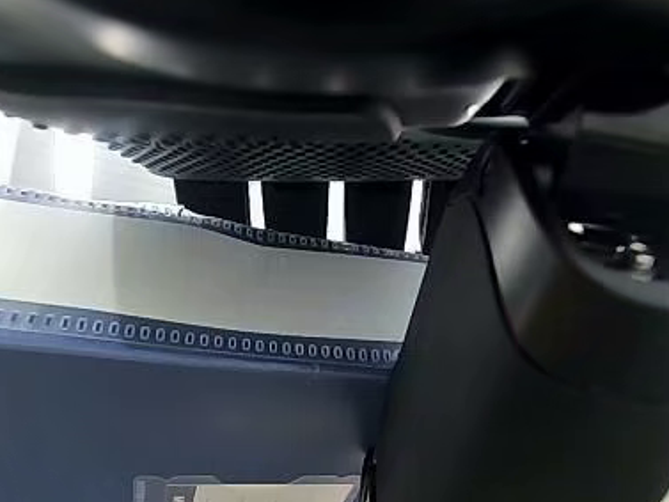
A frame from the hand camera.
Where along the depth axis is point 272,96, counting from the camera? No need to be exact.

Around 6 cm.

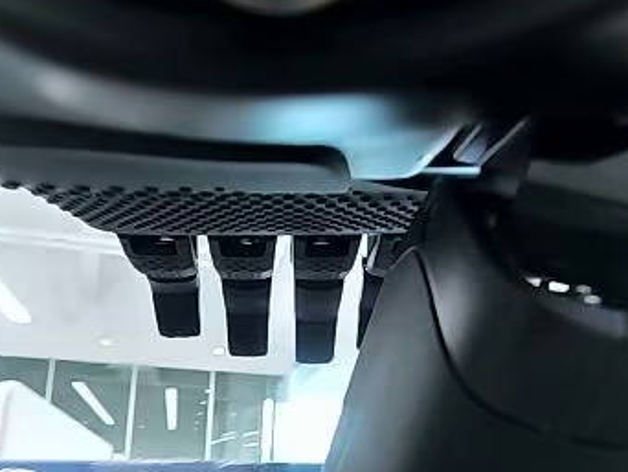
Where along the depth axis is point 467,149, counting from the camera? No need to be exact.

Around 7 cm.

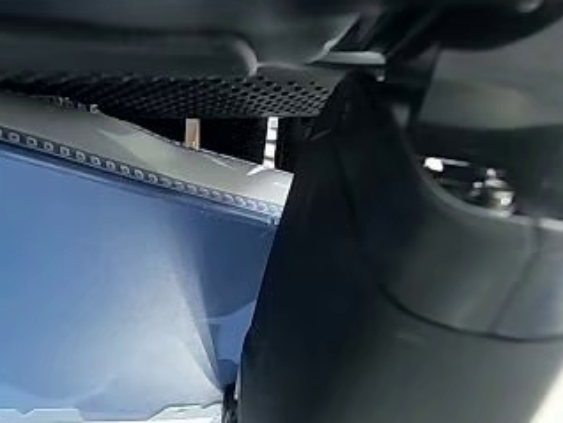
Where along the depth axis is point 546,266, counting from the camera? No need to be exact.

Around 6 cm.

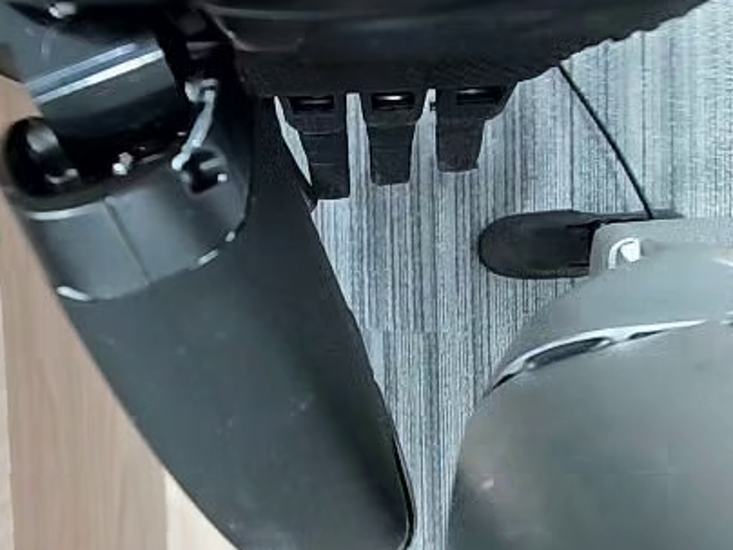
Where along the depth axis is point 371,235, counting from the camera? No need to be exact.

Around 64 cm.

